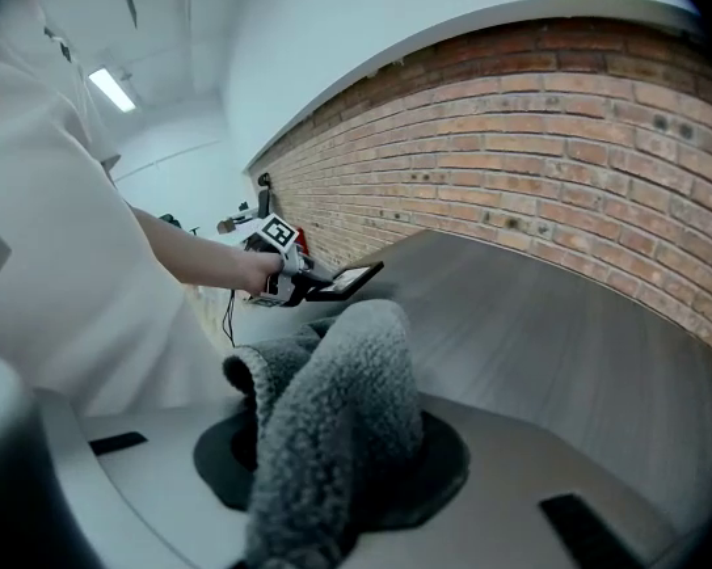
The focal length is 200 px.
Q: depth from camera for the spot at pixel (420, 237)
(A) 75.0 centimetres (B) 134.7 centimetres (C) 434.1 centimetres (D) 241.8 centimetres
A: A
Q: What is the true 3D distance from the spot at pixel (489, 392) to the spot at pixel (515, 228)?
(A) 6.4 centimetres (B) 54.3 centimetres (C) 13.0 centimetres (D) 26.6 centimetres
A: B
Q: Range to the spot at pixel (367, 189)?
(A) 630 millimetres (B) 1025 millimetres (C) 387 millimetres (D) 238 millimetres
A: B
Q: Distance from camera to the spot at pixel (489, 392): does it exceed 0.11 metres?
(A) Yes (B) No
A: A
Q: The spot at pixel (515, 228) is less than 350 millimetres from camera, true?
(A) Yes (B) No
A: B
